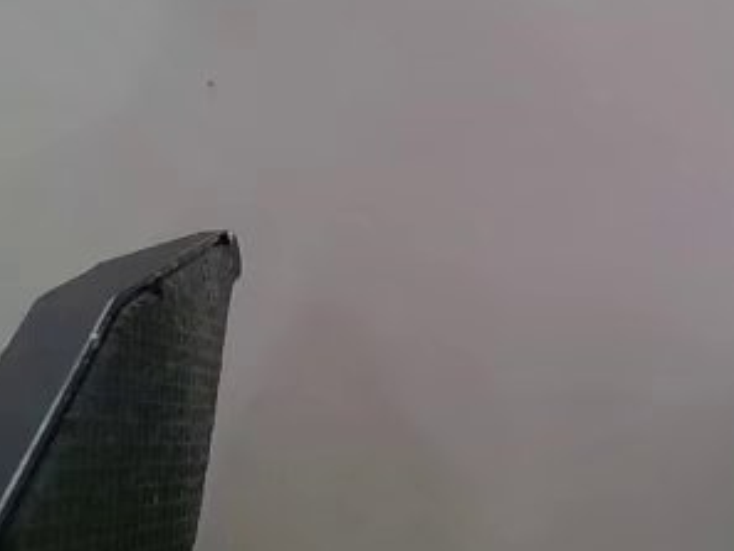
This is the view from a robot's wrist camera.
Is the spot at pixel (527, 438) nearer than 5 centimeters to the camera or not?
No

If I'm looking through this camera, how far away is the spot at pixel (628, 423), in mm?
Roughly 103 millimeters.

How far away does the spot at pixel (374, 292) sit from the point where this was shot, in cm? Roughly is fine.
Estimated at 12 centimeters.

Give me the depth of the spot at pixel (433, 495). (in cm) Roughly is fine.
Maybe 10 centimeters.

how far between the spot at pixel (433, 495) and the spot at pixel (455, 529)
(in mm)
Just about 4 millimeters.

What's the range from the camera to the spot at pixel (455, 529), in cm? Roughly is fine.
It's 10 centimeters away.

